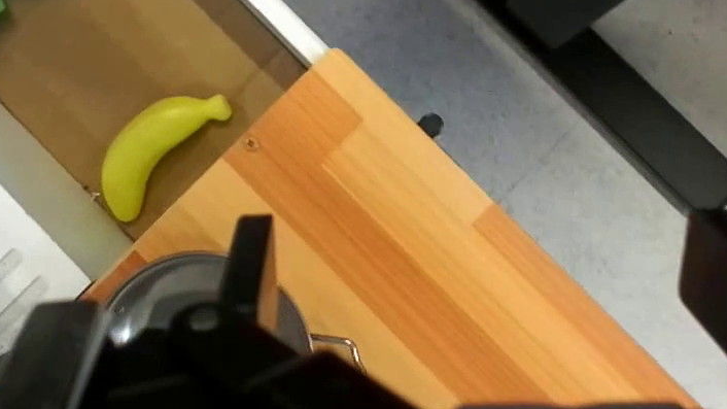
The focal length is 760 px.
A straight line from the yellow banana at (148, 147) to the pot at (163, 285) would be 13 centimeters long.
In this photo, of the pot at (163, 285) and the yellow banana at (148, 147), the more distant one is the yellow banana.
From the camera's viewpoint, the farther of the spot at (698, 383) and the spot at (557, 379) is the spot at (698, 383).
The spot at (50, 45) is at a depth of 47 centimeters.
Looking at the spot at (191, 8) and the spot at (322, 73), the one further back is the spot at (191, 8).
The spot at (517, 359) lies at roughly 36 centimeters from the camera.
